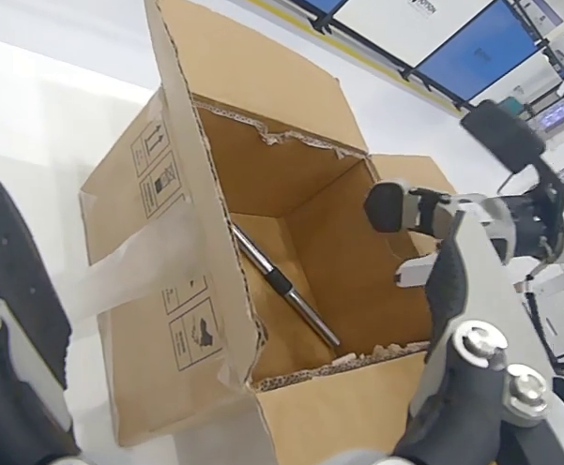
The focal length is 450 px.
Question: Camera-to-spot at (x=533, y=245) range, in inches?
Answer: Close to 16.0 in.

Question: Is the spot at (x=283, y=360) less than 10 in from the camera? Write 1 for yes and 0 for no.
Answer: 0

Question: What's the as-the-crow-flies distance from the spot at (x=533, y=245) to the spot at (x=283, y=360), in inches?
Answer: roughly 10.6 in

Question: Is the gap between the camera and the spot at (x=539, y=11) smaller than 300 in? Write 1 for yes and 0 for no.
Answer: 1

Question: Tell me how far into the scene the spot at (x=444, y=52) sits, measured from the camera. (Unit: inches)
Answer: Somewhere near 154.6 in.

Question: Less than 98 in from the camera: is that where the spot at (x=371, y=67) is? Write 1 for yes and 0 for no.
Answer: 0

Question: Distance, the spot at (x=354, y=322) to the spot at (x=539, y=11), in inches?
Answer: approx 221.9 in

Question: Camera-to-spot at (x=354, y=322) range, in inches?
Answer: Depth: 22.1 in.

